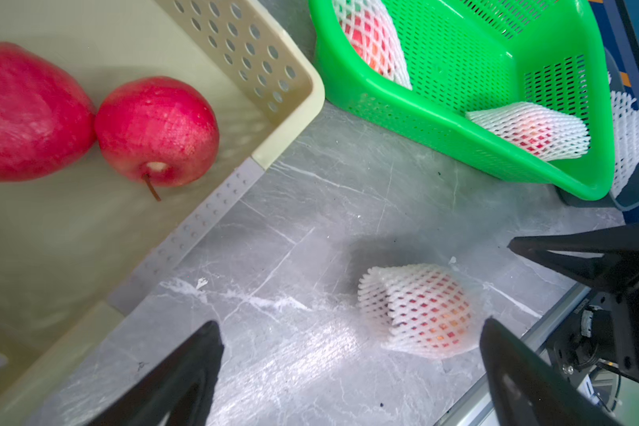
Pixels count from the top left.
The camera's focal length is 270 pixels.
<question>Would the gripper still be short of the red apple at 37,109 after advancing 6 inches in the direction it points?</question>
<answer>No.</answer>
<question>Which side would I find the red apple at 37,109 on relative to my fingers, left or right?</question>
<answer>Left.</answer>
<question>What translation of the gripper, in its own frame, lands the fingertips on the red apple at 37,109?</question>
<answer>Left by 5.8 inches, up by 2.4 inches and forward by 2.5 inches.</answer>
